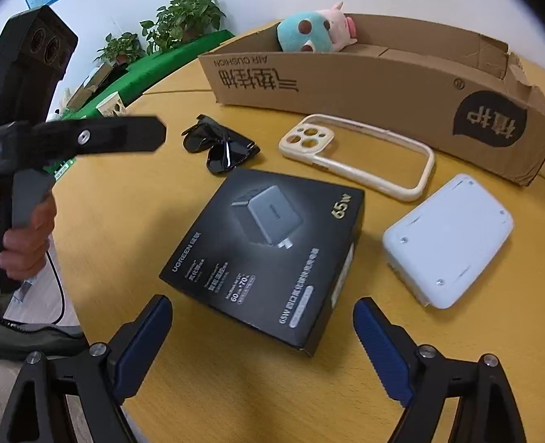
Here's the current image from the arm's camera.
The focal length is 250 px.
Is pixel <168, 410> or pixel <391, 78> the nearer one?
pixel <168, 410>
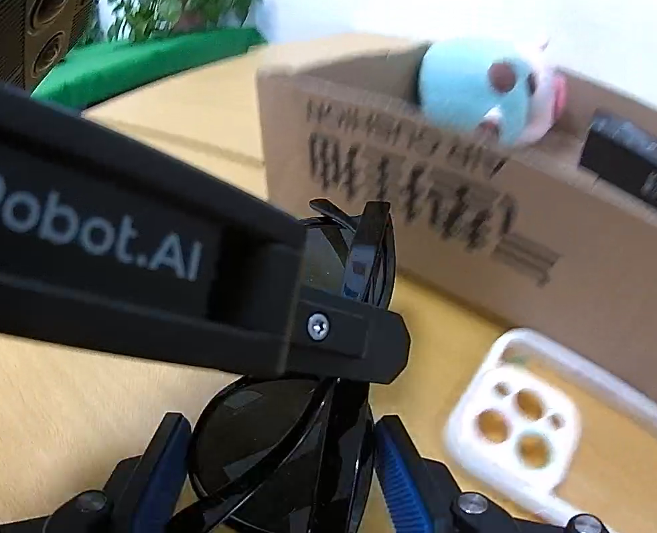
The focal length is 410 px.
Is pixel <550, 406> or pixel <560, 463> the nearer one?
pixel <560, 463>
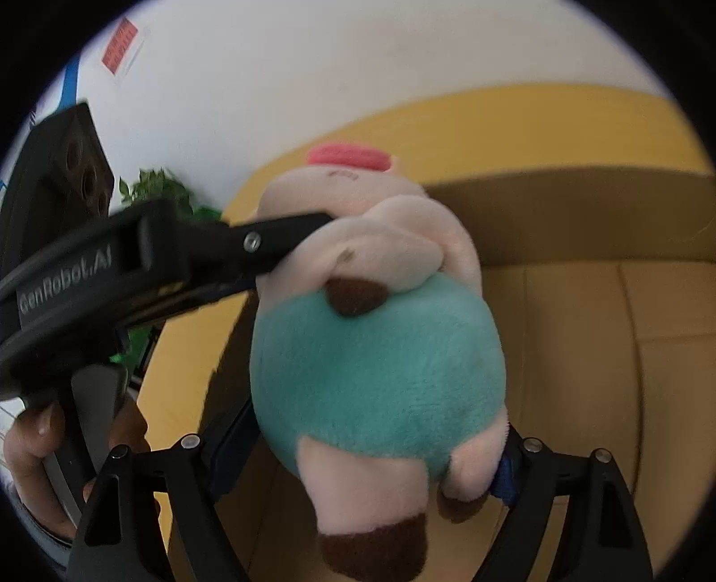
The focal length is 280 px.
Is pixel <490, 130> or pixel <568, 190> the nearer one?
pixel <568, 190>
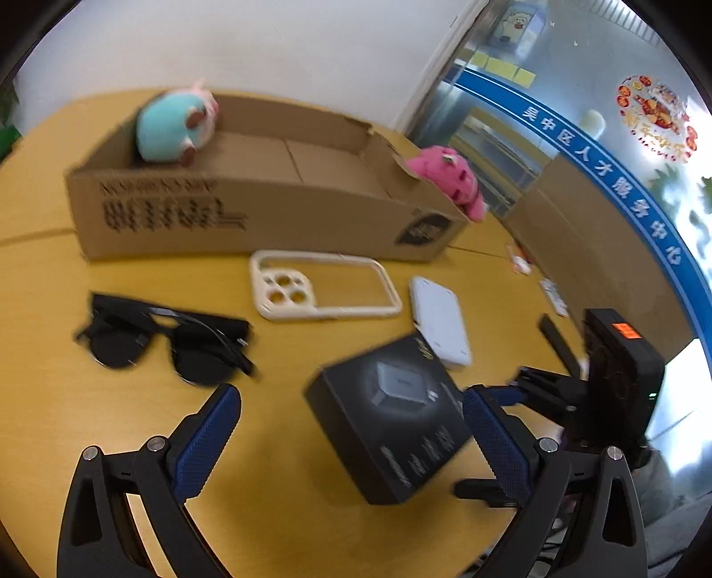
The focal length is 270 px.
Is pixel <275, 407> or pixel <544, 178> the nearer one?
pixel <275, 407>
